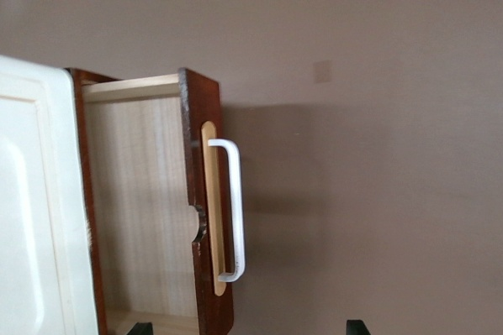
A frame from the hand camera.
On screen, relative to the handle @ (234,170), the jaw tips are lower.
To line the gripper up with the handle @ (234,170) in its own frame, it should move 0.029 metres to the left and 0.058 metres up.
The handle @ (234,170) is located 0.227 metres from the end effector's fingertips.
